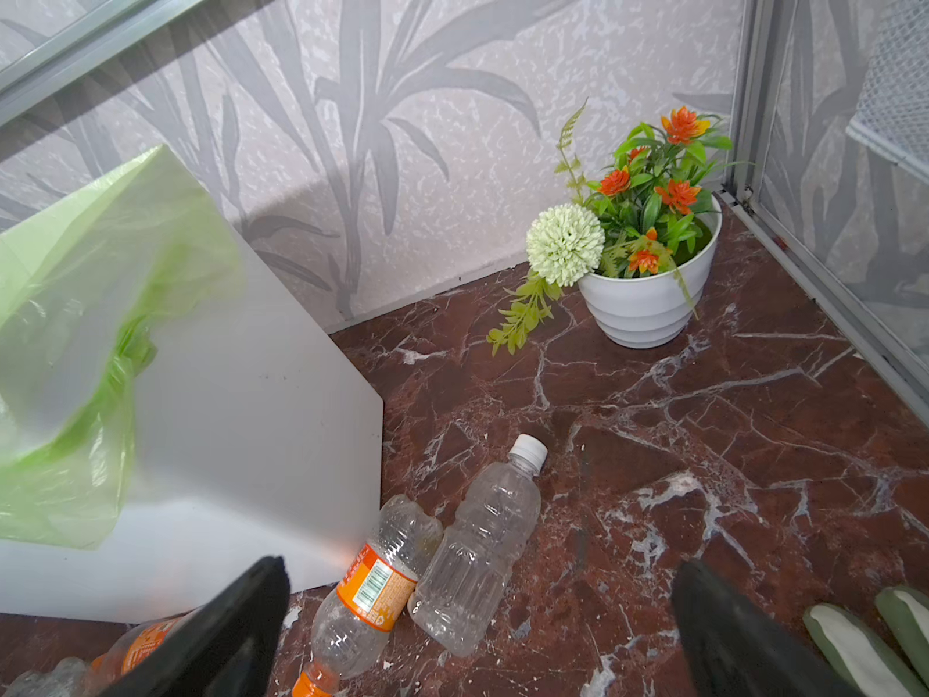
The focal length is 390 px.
Measured in the wrist cam image, the potted plant's vertical distance from the end effector's aim line is 21 millimetres up.
The approach depth from the fingertips to the white flower pot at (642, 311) is about 265 millimetres.
To grasp the white flower pot, the jaws have to slide right.
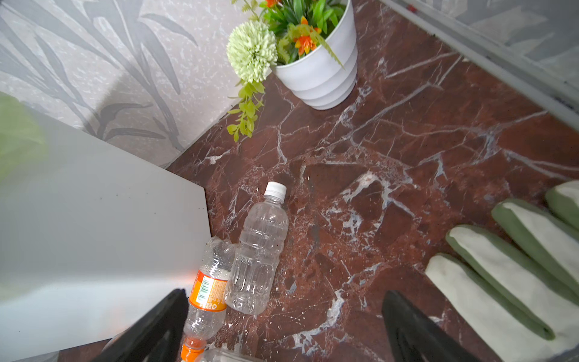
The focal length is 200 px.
Measured in the wrist cam image, the potted plant's vertical distance from the end effector's aim line is 121 millimetres up.
The approach depth from the fingertips to the potted plant is about 224 millimetres.
To grasp the potted plant, the jaws have to slide right.
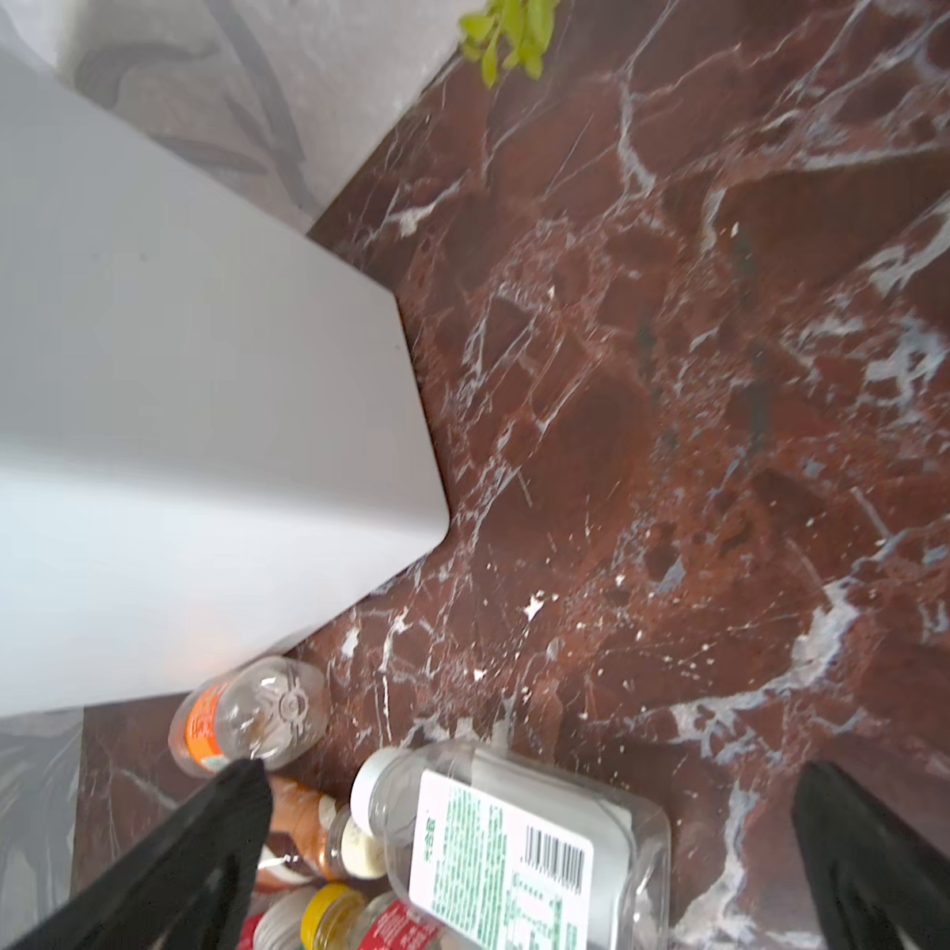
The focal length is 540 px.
Measured in the wrist cam image, the brown bottle's vertical distance from the end effector's aim line is 213 millimetres down.
The approach depth from the fingertips to the brown bottle is about 118 millimetres.
To grasp the brown bottle, the jaws have to slide left.
